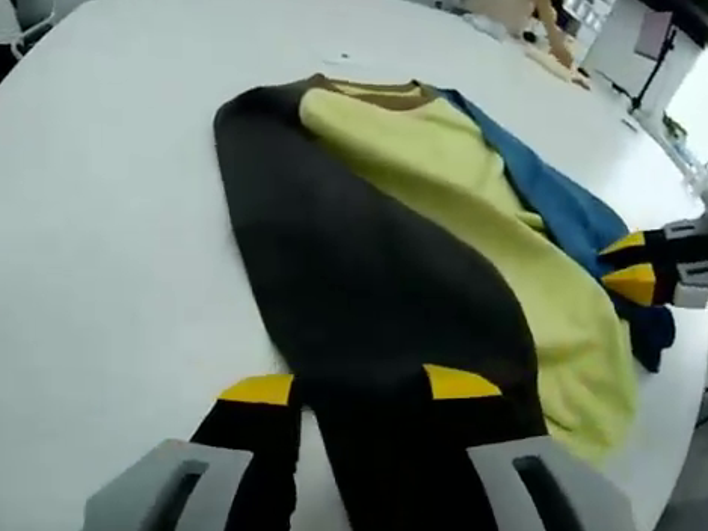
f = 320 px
> How far into the scene is the garment at (440, 199), counting from the camera? Measure in centimetres. Roughly is fine. Just the number.
18
> How far into the scene is the surface at (243, 237), counting from the camera? Measure in centimetres. Roughly is fine. Just the number.
15
> How far into the scene is the surface at (424, 71), counting from the camera? Measure in centimetres. Roughly is fine. Just the number.
36
> How far into the scene is the surface at (88, 131), counting from the camera? Measure in centimetres. Roughly is fine. Just the number.
17
> How far into the scene is the surface at (492, 341), counting from the camera? Measure in centimetres. Roughly is fine. Just the number.
14
> How far into the scene is the surface at (222, 219), counting from the camera? Measure in centimetres. Roughly is fine. Just the number.
16
